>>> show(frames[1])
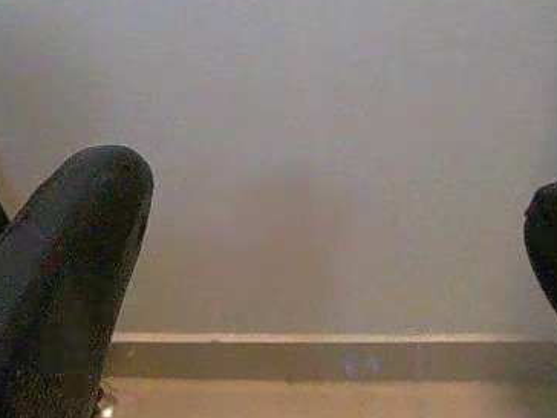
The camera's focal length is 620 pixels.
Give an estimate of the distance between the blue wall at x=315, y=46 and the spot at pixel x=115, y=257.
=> They're about 0.515 m apart.
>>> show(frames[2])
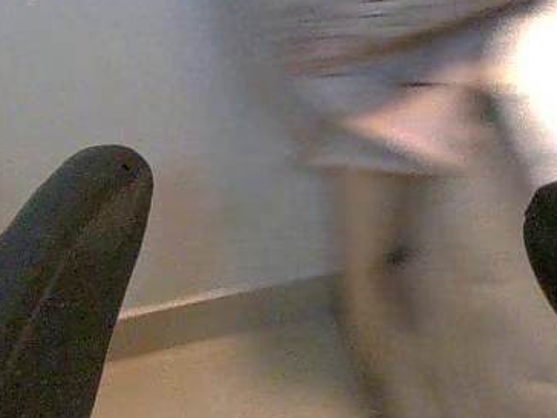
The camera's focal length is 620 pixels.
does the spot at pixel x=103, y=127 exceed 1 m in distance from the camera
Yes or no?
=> No.
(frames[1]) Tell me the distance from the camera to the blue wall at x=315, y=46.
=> About 0.572 m.
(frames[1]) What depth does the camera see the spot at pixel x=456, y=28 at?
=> Roughly 0.543 m from the viewpoint.
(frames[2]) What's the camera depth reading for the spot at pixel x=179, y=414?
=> I'd estimate 0.863 m.
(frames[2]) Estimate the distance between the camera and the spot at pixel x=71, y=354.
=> Looks like 0.073 m.
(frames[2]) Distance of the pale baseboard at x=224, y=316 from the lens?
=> I'd estimate 0.888 m.
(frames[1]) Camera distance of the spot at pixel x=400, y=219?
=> It's 0.716 m away.
